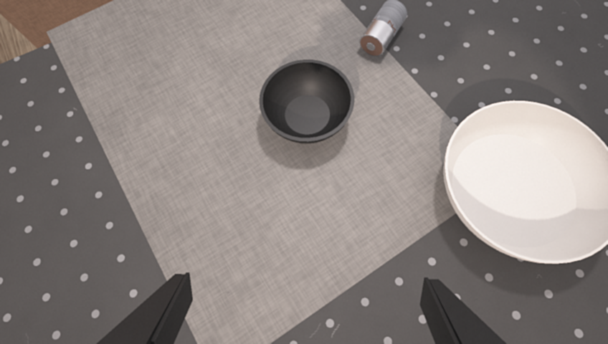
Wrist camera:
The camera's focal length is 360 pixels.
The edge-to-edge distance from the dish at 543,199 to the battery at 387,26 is 10 centimeters.
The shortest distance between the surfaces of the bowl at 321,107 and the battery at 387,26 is 5 centimeters.
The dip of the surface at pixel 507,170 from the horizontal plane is 0°.
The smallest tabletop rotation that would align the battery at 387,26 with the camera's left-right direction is 58°.
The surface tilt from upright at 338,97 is 35°.
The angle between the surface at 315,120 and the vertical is 90°.
